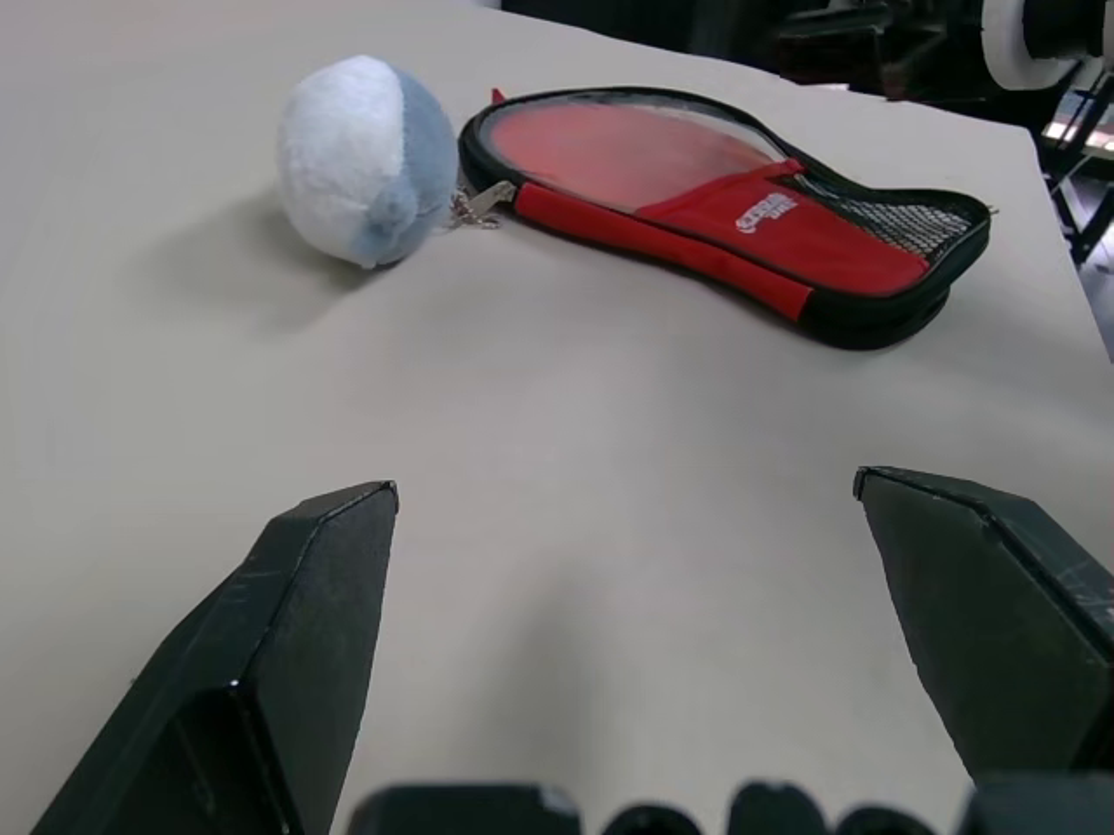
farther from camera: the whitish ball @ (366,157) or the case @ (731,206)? case
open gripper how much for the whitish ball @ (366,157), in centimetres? 6.7
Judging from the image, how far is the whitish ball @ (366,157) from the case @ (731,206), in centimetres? 16.4
